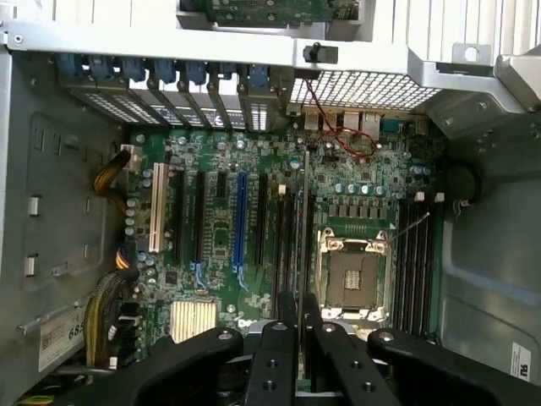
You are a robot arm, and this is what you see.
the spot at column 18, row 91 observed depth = 191 millimetres
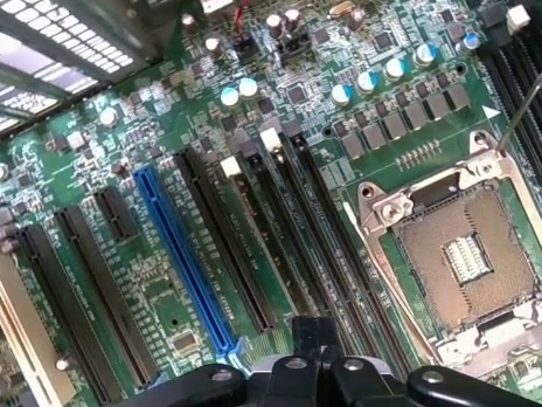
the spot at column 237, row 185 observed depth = 208 millimetres
